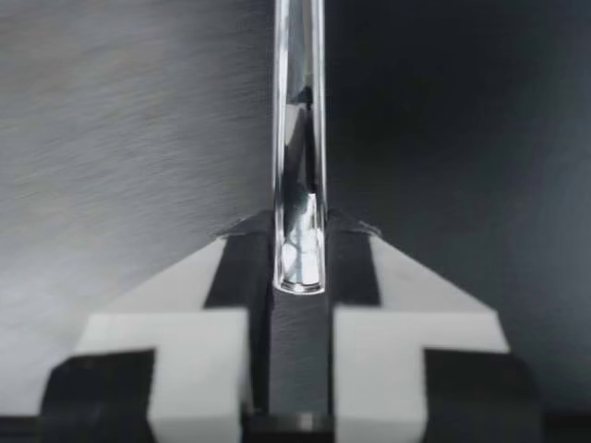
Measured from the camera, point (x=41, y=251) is 22.3 cm away.
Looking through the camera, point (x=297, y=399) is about 23.3 cm away.
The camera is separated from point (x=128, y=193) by 20.4 cm.
